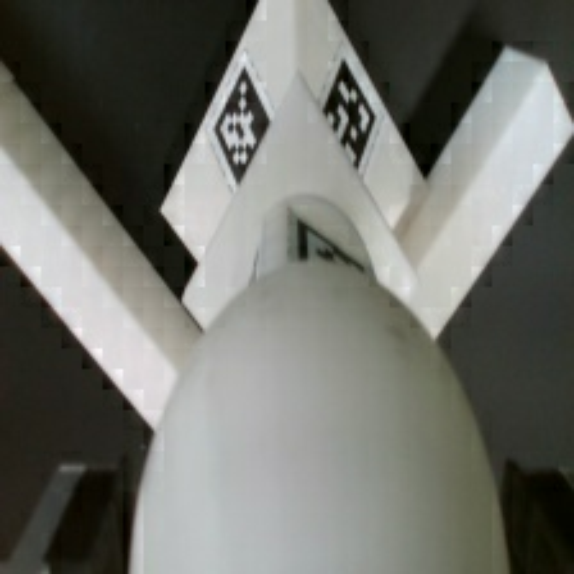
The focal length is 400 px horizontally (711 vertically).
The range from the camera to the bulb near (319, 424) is 54 millimetres.
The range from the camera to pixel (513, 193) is 159 millimetres.
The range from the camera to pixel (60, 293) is 162 millimetres.
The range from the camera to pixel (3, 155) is 150 millimetres.
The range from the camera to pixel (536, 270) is 202 millimetres.
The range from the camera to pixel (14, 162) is 152 millimetres.
